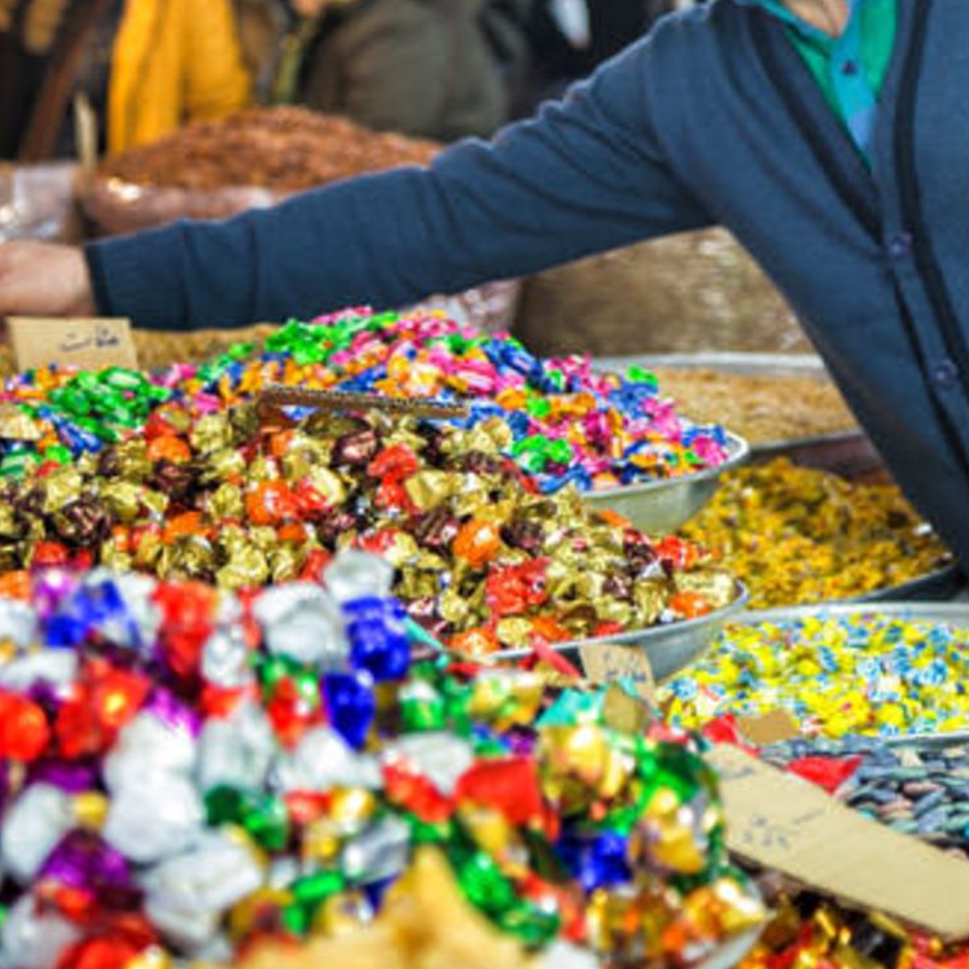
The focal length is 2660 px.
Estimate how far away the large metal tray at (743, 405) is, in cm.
288.9
